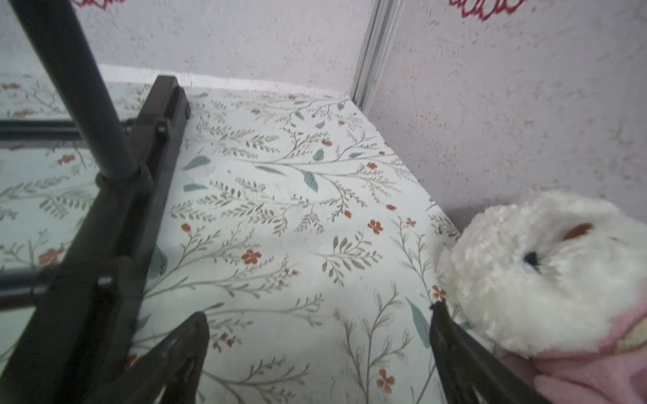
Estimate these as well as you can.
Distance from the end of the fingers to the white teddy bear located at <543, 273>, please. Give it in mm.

Approximately 150 millimeters.

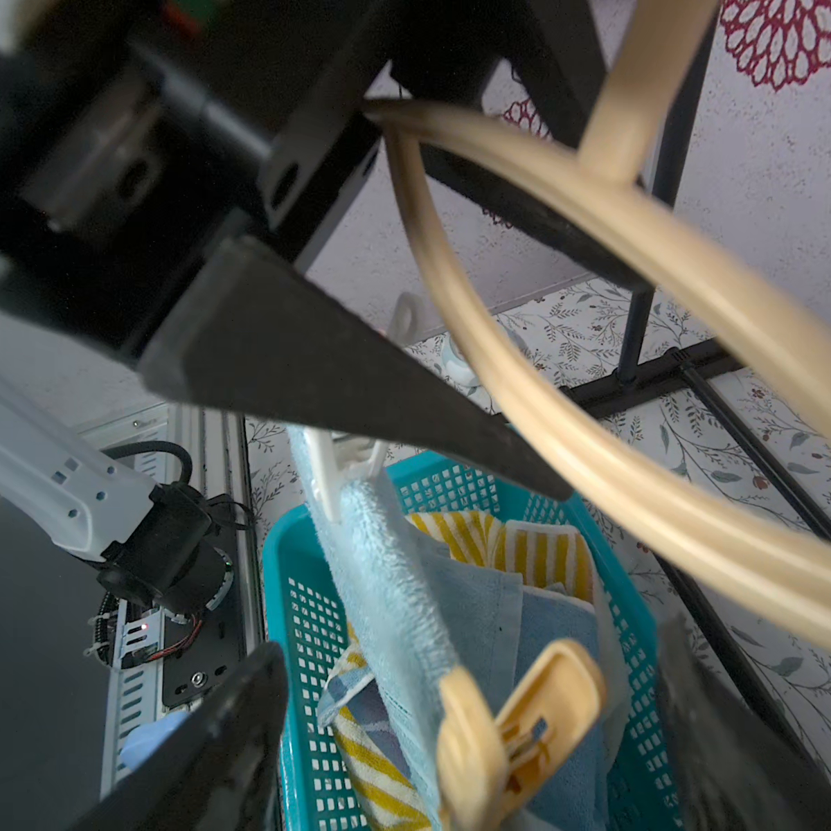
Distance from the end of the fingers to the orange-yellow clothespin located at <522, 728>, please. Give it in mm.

Approximately 13 millimeters.

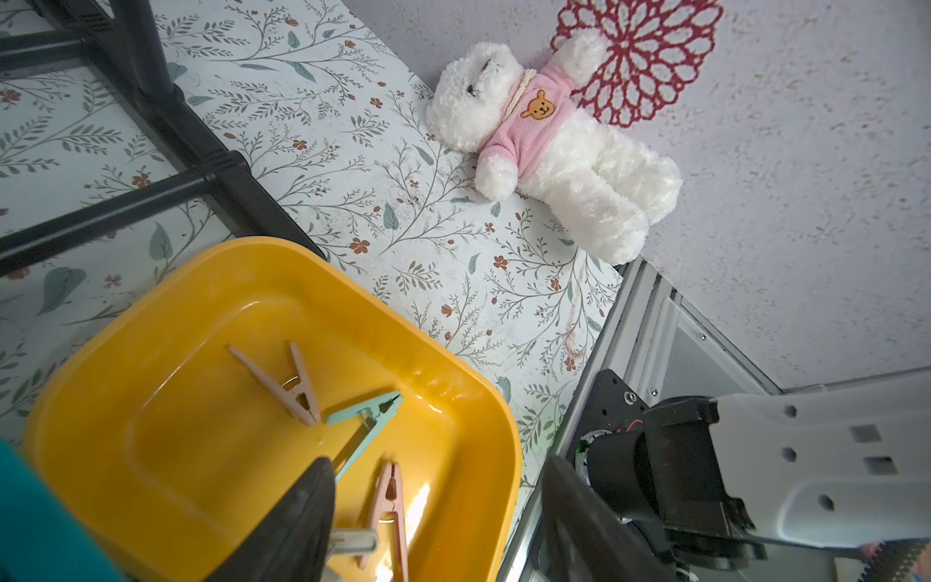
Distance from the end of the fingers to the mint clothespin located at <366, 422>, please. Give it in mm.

Approximately 169 millimeters.

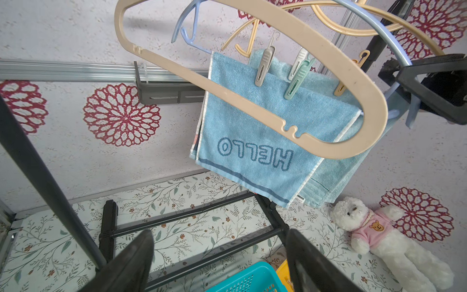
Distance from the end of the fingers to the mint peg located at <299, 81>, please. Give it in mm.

Approximately 262 millimeters.

